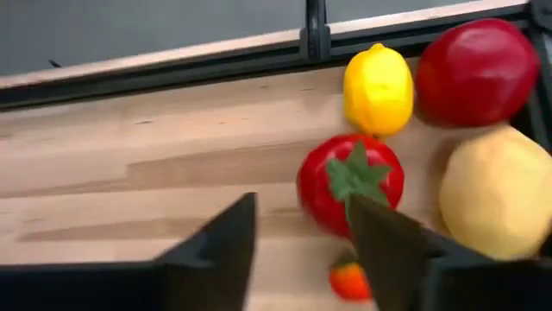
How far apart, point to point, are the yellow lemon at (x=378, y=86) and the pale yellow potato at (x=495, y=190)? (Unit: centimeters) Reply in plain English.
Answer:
Going straight from the yellow lemon at (x=378, y=86) to the pale yellow potato at (x=495, y=190) covers 9.1 centimeters.
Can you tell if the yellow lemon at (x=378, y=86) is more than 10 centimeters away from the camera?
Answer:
Yes
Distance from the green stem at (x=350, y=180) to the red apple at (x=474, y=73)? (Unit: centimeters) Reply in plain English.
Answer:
The estimated distance from the green stem at (x=350, y=180) to the red apple at (x=474, y=73) is 10.2 centimeters.
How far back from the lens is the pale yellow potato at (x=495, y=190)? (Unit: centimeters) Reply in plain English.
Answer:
Relative to the camera, the pale yellow potato at (x=495, y=190) sits at a depth of 15.5 centimeters.
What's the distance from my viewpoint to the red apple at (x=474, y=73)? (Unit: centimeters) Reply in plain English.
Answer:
From the lens, the red apple at (x=474, y=73) is about 16.9 centimeters away.
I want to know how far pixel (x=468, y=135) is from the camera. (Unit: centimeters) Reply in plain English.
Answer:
From the viewpoint of this photo, pixel (x=468, y=135) is 21.0 centimeters away.
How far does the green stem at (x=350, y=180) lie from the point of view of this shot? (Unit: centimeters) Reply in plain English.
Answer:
The depth at the green stem at (x=350, y=180) is 16.1 centimeters.
